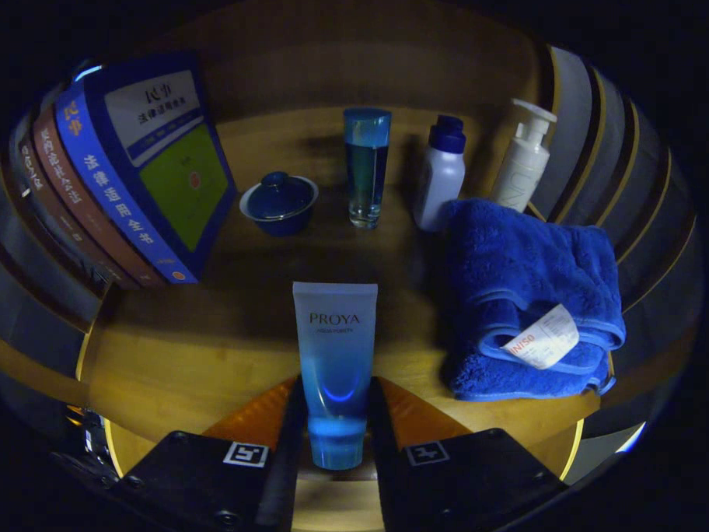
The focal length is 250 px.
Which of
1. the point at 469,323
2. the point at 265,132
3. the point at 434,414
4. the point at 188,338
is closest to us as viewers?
the point at 434,414

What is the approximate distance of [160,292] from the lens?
207mm

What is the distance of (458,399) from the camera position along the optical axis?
13.5cm

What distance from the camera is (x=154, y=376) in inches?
5.86

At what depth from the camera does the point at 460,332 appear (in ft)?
0.450

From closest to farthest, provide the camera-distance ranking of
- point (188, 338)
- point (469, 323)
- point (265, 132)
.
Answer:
1. point (469, 323)
2. point (188, 338)
3. point (265, 132)

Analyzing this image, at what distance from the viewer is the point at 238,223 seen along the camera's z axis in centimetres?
27.0

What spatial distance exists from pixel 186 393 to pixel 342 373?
0.467 ft

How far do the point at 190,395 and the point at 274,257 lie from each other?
0.529ft

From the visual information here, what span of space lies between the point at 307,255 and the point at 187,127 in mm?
201

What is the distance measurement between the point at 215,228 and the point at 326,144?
0.553 feet

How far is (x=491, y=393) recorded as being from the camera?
4.58 inches

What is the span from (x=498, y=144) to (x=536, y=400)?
0.309m

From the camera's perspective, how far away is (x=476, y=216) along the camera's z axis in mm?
156

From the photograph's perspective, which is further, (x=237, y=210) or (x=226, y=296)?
(x=237, y=210)

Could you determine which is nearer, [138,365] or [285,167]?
[138,365]

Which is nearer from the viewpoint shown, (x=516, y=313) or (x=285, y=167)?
(x=516, y=313)

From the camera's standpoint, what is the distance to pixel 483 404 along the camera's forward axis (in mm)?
141

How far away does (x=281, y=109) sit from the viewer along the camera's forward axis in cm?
22.0

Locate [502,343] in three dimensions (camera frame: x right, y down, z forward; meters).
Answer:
(0.080, 0.046, 0.114)

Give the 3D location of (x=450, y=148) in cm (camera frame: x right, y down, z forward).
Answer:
(7.5, -10.5, 16.8)

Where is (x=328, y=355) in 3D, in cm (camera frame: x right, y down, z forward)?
(-1.1, 4.6, 10.9)

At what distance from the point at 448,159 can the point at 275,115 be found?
192 mm
